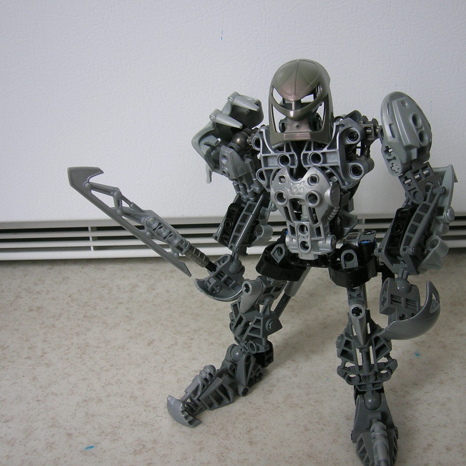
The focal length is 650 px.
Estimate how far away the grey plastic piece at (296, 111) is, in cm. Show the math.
Endpoints: (300, 59), (300, 140)
Real span ≈ 3.9 cm
Span in the image = 140 - 59 = 81 px
Depth = focal length * real span / span in the image = 650 * 3.9 / 81 = 31.3 cm
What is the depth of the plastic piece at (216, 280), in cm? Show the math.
Endpoints: (195, 279), (244, 279)
Real span ≈ 2.6 cm
Span in the image = 244 - 195 = 49 px
Depth = focal length * real span / span in the image = 650 * 2.6 / 49 = 34.5 cm
